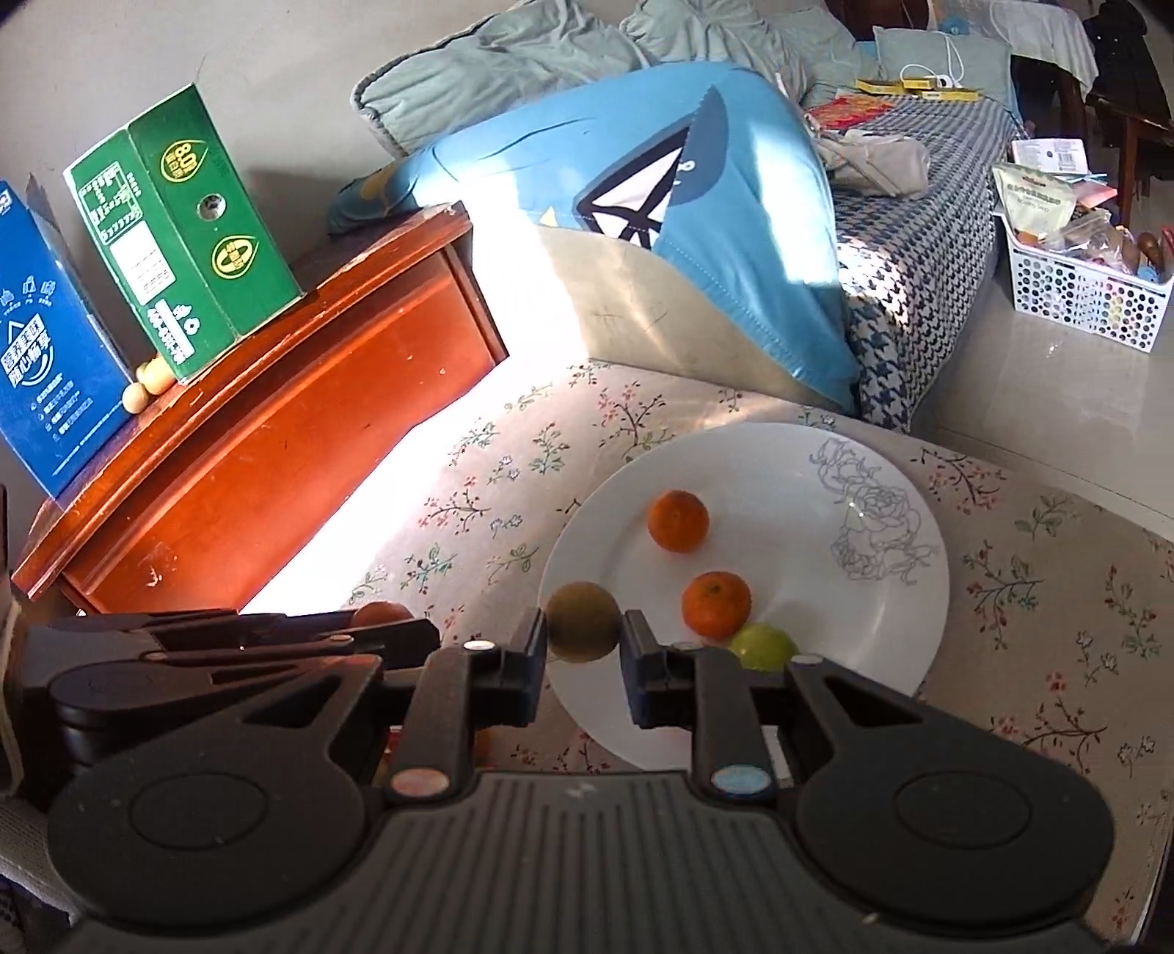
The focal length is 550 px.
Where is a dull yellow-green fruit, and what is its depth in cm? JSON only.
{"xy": [584, 621], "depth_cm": 13.7}
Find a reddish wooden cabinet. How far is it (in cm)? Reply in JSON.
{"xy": [279, 441], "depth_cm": 39.4}
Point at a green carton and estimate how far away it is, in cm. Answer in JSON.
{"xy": [184, 221], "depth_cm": 26.8}
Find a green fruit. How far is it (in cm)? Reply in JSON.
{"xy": [764, 646], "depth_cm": 20.5}
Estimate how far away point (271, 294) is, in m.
0.332
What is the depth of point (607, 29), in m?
0.709
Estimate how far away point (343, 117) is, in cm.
62.2
